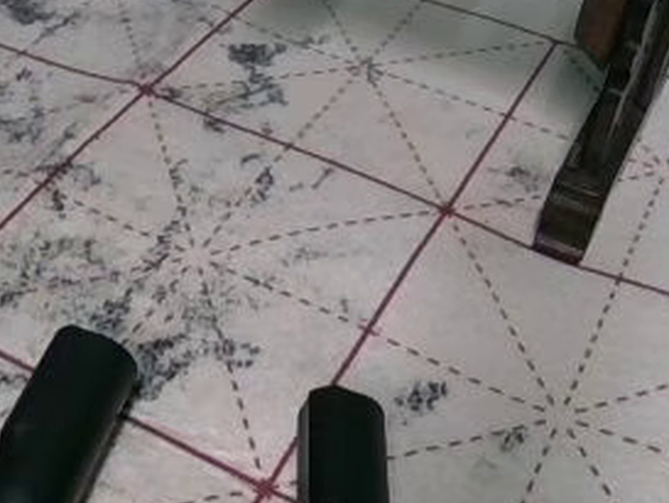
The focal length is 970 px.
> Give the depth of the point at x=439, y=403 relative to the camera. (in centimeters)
21.8 centimeters
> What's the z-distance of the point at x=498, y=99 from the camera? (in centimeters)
30.1 centimeters
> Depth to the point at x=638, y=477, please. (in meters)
0.207 meters
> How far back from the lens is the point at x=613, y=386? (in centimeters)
22.4 centimeters
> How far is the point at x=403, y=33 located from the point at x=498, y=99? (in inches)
1.7 inches
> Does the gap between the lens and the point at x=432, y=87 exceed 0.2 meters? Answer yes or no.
yes
